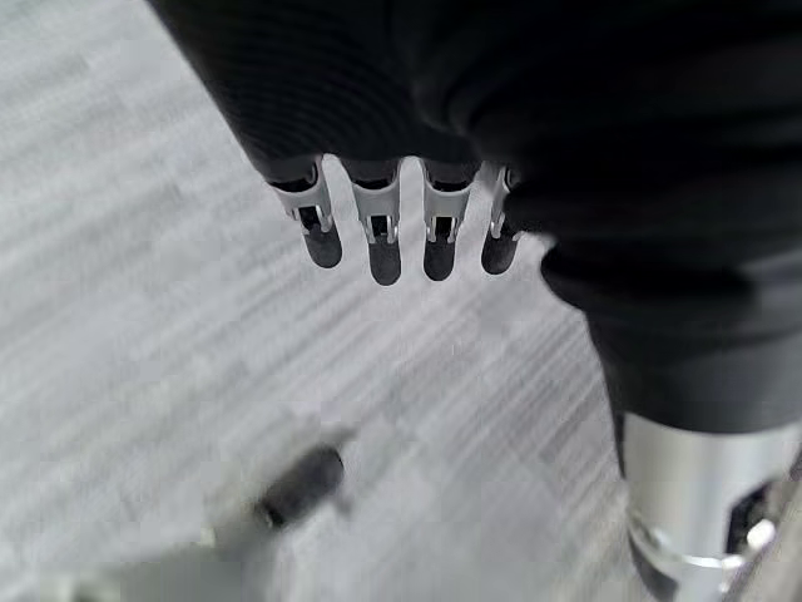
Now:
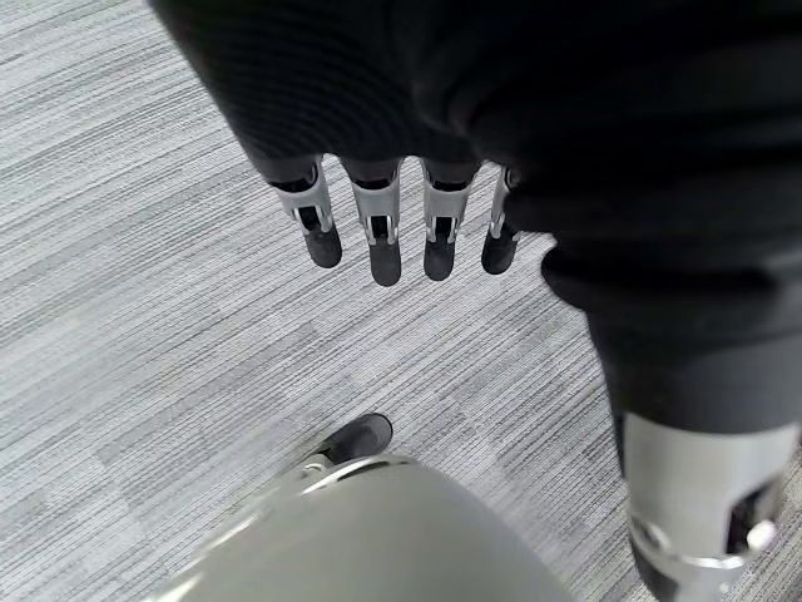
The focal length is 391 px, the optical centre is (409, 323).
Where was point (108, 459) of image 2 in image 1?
[26, 541]
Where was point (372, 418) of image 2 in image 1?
[320, 453]
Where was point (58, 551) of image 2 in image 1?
out of view
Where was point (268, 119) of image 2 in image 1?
on the gripper
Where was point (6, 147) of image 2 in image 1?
out of view
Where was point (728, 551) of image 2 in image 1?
on the gripper
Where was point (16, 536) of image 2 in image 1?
out of view
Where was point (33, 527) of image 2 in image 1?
out of view
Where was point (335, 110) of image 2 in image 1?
on the gripper
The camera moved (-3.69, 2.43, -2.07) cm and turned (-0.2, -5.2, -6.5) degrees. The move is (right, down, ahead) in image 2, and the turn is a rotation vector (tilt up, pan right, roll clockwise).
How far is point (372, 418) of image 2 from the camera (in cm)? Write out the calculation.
Same point in image 1: (320, 453)
Lens distortion: small
Without the rotation = (320, 453) rotated by (0.2, 5.2, 6.5) degrees = (343, 440)
Shift in x = 343 - 372 = -29 px
Pixels from centre = 343 - 409 = -66 px
Depth = (focal length × move right - pixels from centre × move ahead) / shift = (391 × (-3.69) - (-66) × (-2.07)) / (-29) = (-1442.79 - 136.62) / (-29) = -1579.41 / (-29) = 54.5 cm
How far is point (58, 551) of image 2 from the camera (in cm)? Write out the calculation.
Same point in image 1: out of view, so can't triangulate
Estimated depth ≈ 47.6 cm
